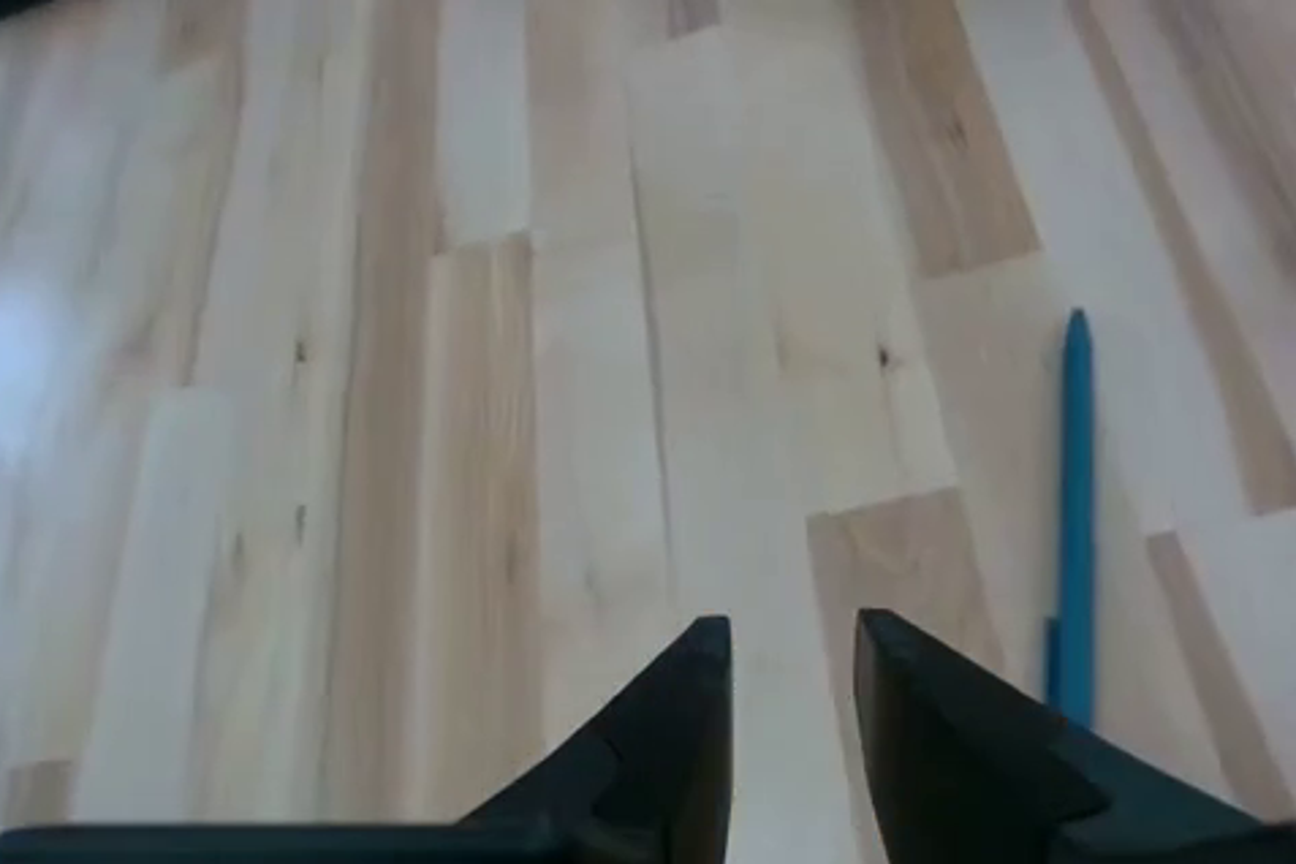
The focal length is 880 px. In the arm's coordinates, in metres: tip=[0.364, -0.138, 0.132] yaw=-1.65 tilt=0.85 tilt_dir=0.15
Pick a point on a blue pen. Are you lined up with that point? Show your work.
Blue pen: pixel (1074, 582)
Spot straight below the gripper: (882, 808)
Offset right in the image ≈ 0.057 m
Offset up in the image ≈ 0.054 m
Image right, in the arm's axes = (cos(yaw), sin(yaw)) = (cos(-1.65), sin(-1.65)) = (-0.079, -0.997)
Image up, in the arm's axes = (-sin(yaw), cos(yaw)) = (0.997, -0.079)
Move = offset right · image right + offset up · image up = 0.057 · (-0.079, -0.997) + 0.054 · (0.997, -0.079) = (0.049, -0.061) m
New position = tip + move = (0.364, -0.138) + (0.049, -0.061) = (0.413, -0.199) m
Length of the move = √(0.049² + (-0.061)²) = 0.078 m
Lined up (within 0.02 m)? 0.078 ≥ 0.02, so no
